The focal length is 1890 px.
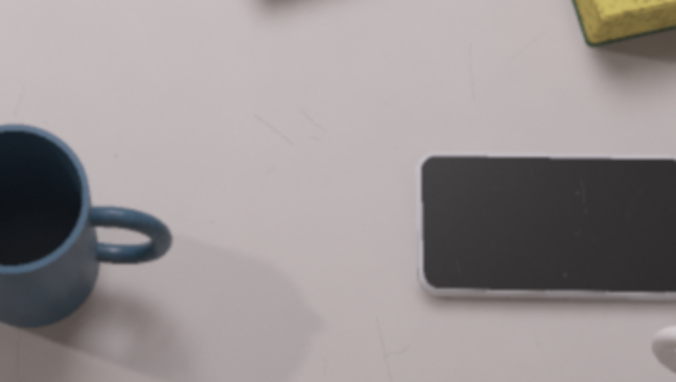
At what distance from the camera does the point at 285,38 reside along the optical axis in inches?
38.58

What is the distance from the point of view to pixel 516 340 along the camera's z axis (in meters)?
0.942

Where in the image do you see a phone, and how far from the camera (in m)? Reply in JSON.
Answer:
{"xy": [568, 226], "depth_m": 0.953}

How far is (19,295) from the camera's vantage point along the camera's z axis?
0.860m

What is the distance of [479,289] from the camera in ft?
3.084

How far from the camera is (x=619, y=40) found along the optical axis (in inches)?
38.96

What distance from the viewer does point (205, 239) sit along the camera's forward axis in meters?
0.945

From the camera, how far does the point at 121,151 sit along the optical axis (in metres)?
0.955

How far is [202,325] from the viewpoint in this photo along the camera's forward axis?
3.058 feet
